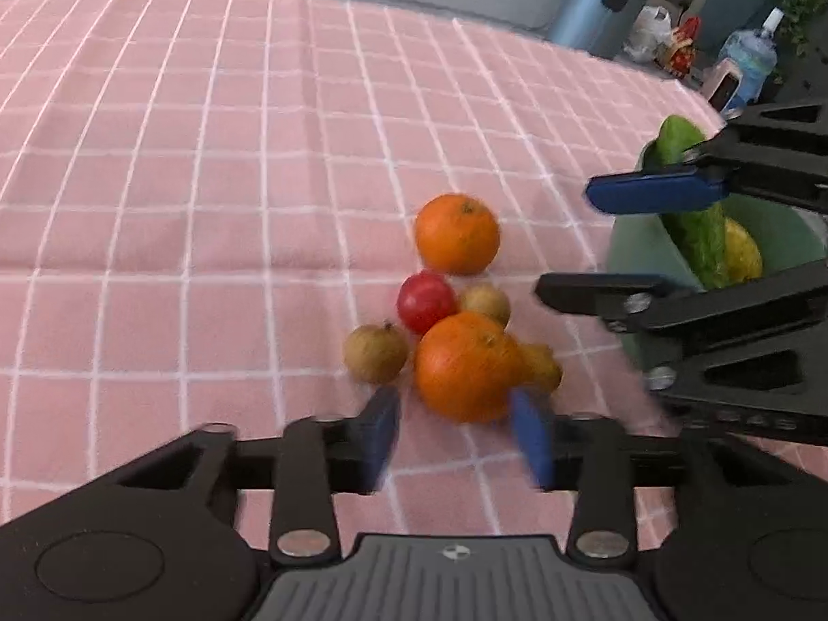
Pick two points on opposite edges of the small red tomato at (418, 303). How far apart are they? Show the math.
True size ≈ 2.6 cm
Endpoints: (399, 317), (447, 284)
Apparent size = √((447 − 399)² + (317 − 284)²) = 58 px
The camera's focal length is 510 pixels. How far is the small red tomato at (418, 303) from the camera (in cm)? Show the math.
Distance from the camera = focal length × true size / apparent size = 510 × 2.6 / 58 = 22.9 cm
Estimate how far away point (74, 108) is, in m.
0.238
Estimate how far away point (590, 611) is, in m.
0.050
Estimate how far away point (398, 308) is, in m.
0.222
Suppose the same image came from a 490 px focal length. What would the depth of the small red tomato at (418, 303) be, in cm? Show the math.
Distance from the camera = focal length × true size / apparent size = 490 × 2.6 / 58 = 22.0 cm
